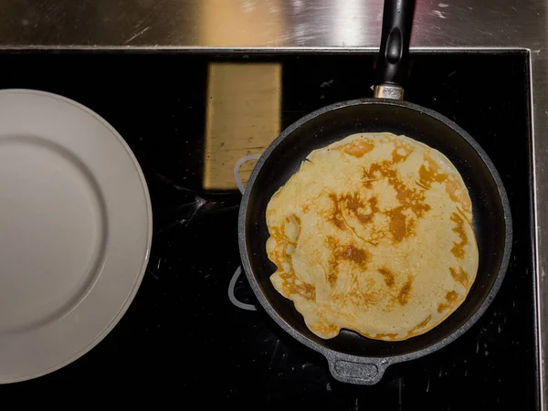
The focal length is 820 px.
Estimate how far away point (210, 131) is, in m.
0.918
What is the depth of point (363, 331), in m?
0.872
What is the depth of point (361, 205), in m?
0.883
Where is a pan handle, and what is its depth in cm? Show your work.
Location: (357, 369)
Opposite edges: (329, 367), (384, 372)
Size in pixels = sqrt((384 - 329)^2 + (372 - 367)^2) = 55 px
True size ≈ 5.4 cm
Distance = focal length * true size / size in pixels = 820 * 5.4 / 55 = 80.5 cm
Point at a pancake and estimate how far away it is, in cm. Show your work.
Location: (374, 237)
Opposite edges: (268, 239), (474, 237)
Size in pixels = sqrt((474 - 268)^2 + (239 - 237)^2) = 206 px
True size ≈ 22.2 cm
Distance = focal length * true size / size in pixels = 820 * 22.2 / 206 = 88.4 cm
